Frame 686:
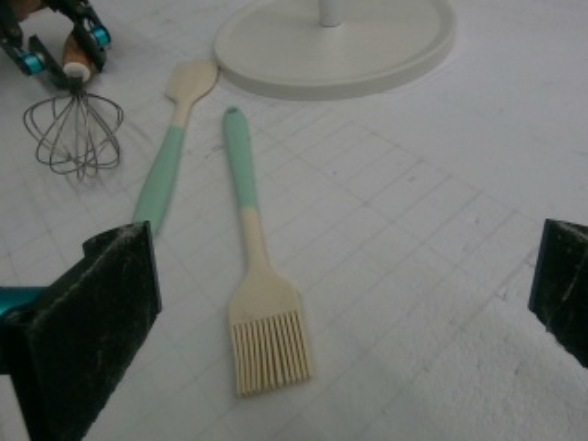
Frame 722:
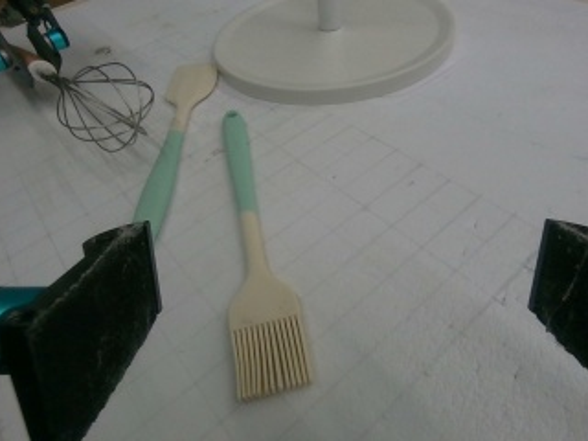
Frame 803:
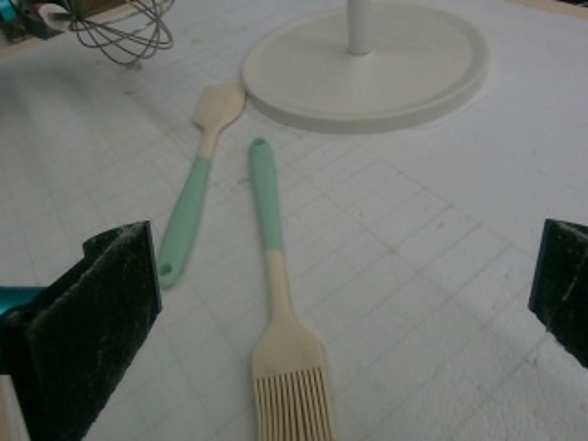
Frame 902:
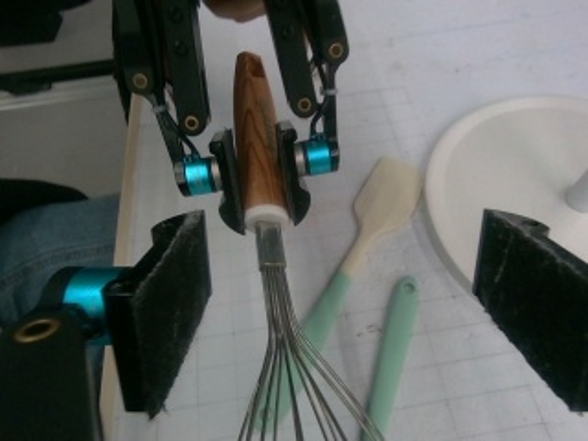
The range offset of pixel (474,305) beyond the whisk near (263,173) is 8 centimetres.
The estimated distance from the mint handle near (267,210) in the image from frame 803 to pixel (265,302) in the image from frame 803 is 6 centimetres.
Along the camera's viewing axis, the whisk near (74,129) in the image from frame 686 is 31 centimetres out.
